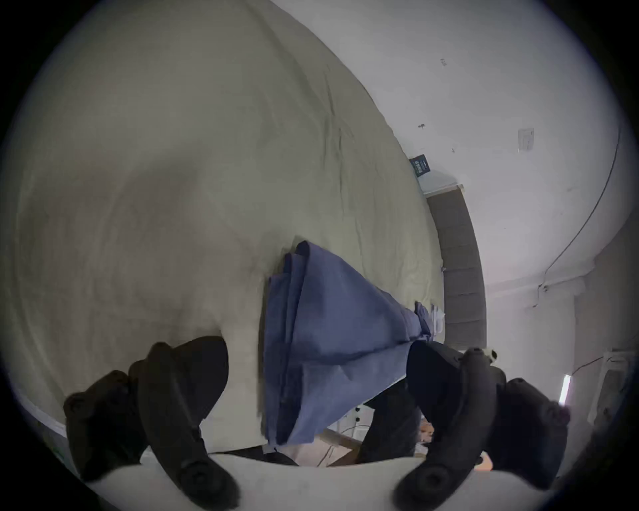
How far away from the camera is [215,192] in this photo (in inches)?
4.62

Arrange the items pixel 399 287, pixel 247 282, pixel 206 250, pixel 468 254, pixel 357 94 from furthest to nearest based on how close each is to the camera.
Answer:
pixel 468 254, pixel 357 94, pixel 399 287, pixel 247 282, pixel 206 250

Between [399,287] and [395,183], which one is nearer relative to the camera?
[399,287]

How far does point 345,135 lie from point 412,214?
0.479 metres

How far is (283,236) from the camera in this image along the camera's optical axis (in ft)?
0.535

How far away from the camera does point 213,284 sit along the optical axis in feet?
0.361

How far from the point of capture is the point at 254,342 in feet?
0.407

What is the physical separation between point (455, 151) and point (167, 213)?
1474 mm

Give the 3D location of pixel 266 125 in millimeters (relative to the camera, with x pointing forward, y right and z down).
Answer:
(161, -55, -136)

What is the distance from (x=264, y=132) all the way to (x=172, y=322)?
0.593 feet

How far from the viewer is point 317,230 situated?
0.665 feet

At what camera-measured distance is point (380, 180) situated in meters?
0.419

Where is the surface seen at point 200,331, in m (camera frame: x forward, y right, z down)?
(0.096, -0.074, 0.047)

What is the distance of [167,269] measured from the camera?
0.088 meters

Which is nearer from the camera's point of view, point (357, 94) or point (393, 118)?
point (357, 94)

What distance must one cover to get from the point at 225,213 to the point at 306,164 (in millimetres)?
122

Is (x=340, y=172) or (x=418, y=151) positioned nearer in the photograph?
(x=340, y=172)

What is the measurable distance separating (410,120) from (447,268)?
92.6 centimetres

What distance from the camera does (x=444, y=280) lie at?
990 mm

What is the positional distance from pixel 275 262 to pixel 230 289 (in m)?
0.045

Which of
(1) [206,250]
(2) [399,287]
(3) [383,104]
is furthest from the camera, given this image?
(3) [383,104]

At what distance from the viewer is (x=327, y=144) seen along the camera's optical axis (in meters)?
0.248

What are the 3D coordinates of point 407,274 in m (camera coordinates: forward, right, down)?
(0.464, 0.231, 0.048)
